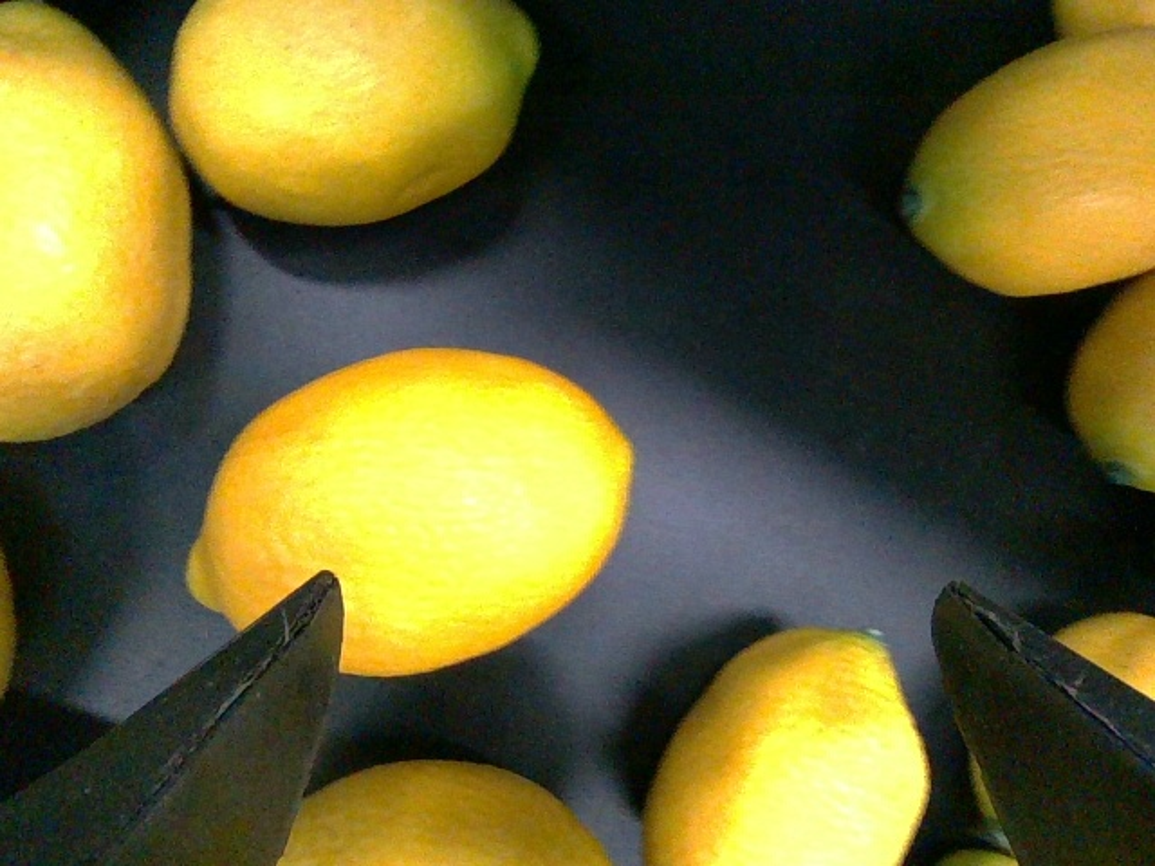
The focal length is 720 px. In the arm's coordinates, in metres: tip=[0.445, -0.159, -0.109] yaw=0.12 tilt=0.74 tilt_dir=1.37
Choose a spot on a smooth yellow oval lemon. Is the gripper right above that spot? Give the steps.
Smooth yellow oval lemon: at (94, 193)
Spot straight below the gripper: (565, 593)
Error right in the picture ≈ -0.087 m
Error up in the picture ≈ 0.069 m
Picture right, in the arm's axes = (cos(yaw), sin(yaw)) = (cos(0.12), sin(0.12)) = (0.993, 0.120)
Picture up, in the arm's axes = (-sin(yaw), cos(yaw)) = (-0.120, 0.993)
Move = error right * picture right + error up * picture up = -0.087 * (0.993, 0.120) + 0.069 * (-0.120, 0.993) = (-0.095, 0.058) m
New position = tip + move = (0.445, -0.159) + (-0.095, 0.058) = (0.350, -0.101) m
Length of the move = sqrt((-0.095)^2 + 0.058^2) = 0.111 m
Lined up (within 0.02 m)? 0.111 >= 0.02, so no
